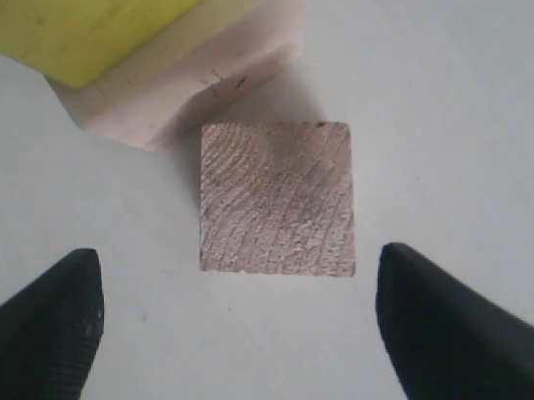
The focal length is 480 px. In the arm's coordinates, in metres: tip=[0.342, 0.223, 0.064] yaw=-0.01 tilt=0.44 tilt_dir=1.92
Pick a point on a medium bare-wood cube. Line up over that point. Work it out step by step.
Medium bare-wood cube: at (278, 216)
Spot straight below the gripper: (253, 260)
Gap right in the picture ≈ 0.008 m
Gap up in the picture ≈ 0.014 m
Picture right, in the arm's axes = (cos(yaw), sin(yaw)) = (cos(-0.01), sin(-0.01)) = (1.000, -0.010)
Picture up, in the arm's axes = (-sin(yaw), cos(yaw)) = (0.010, 1.000)
Move = gap right * picture right + gap up * picture up = 0.008 * (1.000, -0.010) + 0.014 * (0.010, 1.000) = (0.008, 0.014) m
New position = tip + move = (0.342, 0.223) + (0.008, 0.014) = (0.350, 0.237) m
Length of the move = sqrt(0.008^2 + 0.014^2) = 0.016 m
Already lined up (within 0.02 m)? 0.016 < 0.02, so yes
